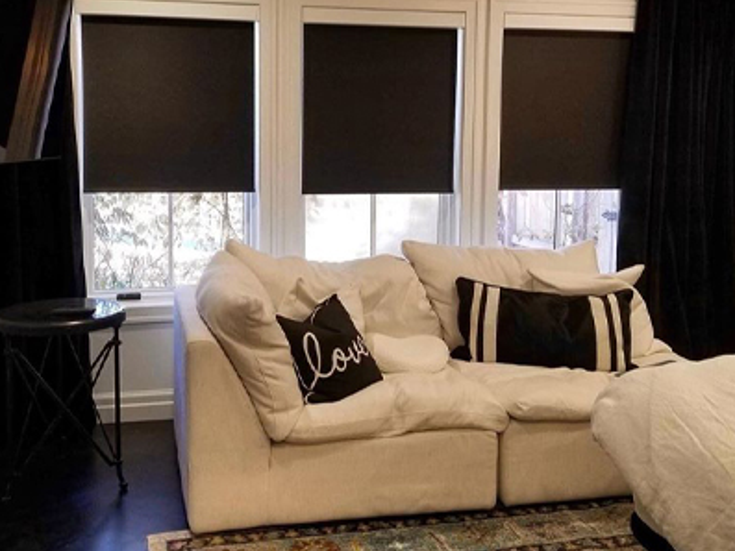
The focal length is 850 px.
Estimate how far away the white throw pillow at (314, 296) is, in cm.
354.7
